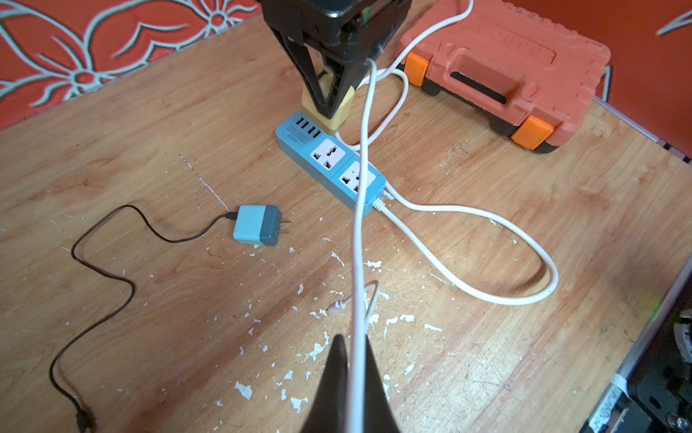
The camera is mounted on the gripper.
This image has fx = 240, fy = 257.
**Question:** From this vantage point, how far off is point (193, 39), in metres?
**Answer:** approx. 0.454 metres

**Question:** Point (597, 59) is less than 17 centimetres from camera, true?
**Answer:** no

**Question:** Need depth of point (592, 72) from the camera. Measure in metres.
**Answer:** approx. 0.338 metres

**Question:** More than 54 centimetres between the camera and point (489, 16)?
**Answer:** no

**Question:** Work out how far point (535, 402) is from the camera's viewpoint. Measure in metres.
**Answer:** approx. 0.240 metres

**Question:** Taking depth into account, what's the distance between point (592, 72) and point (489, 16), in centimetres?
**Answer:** approx. 16.3 centimetres

